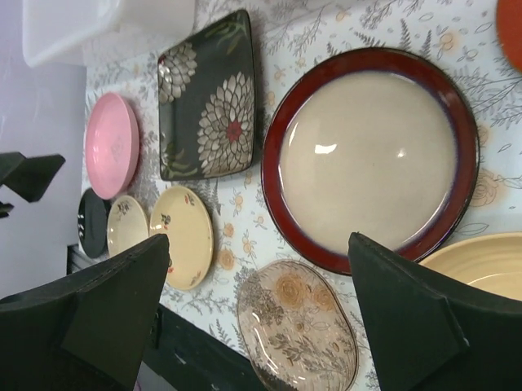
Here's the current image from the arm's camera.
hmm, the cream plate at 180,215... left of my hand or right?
left
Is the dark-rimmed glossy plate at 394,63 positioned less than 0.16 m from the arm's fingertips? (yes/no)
no
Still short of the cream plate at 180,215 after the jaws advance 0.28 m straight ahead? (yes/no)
no
